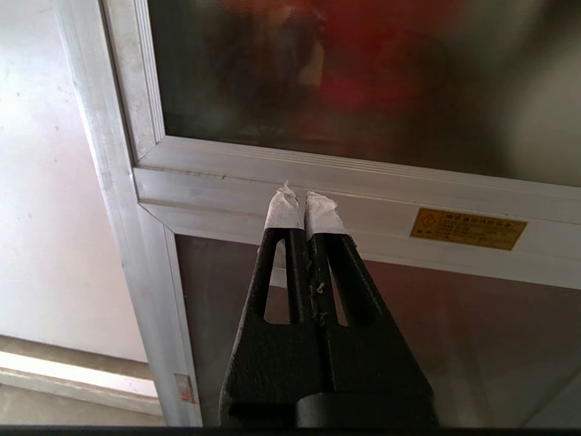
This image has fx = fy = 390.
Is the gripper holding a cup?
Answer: No, it is not.
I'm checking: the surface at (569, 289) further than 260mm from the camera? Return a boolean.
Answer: True
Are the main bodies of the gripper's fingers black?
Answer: Yes, they are black.
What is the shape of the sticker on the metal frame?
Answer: The sticker is rectangular.
